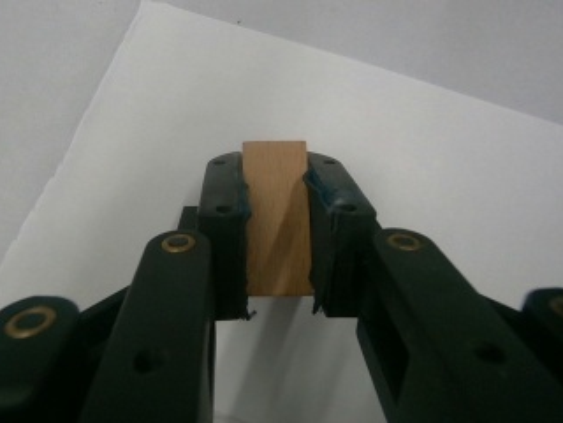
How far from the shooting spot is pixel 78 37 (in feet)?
0.368

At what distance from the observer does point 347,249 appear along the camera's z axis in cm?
8.2

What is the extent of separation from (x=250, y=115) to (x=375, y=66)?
0.040m

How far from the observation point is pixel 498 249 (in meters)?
0.110

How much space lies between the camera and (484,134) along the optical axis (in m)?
0.115

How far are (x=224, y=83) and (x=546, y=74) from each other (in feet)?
0.313

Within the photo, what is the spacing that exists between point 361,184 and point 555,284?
0.059 meters

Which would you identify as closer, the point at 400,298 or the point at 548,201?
the point at 400,298

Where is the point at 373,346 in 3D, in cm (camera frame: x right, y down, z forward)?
(1.8, 2.7, 7.8)

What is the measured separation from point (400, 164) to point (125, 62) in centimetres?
8.7

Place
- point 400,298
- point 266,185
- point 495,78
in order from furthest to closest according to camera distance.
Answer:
point 495,78 → point 266,185 → point 400,298

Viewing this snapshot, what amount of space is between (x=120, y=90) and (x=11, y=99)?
1.32 inches

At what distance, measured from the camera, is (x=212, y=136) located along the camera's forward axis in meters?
0.110

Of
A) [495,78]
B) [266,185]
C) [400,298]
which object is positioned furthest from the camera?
[495,78]

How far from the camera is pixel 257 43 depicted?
11.5 centimetres

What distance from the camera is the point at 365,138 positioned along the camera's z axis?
11.2 centimetres

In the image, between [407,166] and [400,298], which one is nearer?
[400,298]

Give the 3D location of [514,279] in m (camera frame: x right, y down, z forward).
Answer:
(0.063, 0.019, 0.109)

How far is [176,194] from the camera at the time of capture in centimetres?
10.7

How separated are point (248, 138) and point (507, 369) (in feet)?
0.268

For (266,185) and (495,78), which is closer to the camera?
(266,185)

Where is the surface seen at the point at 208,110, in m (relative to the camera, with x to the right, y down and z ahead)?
(-0.022, -0.030, 0.111)

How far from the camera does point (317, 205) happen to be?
0.288 feet
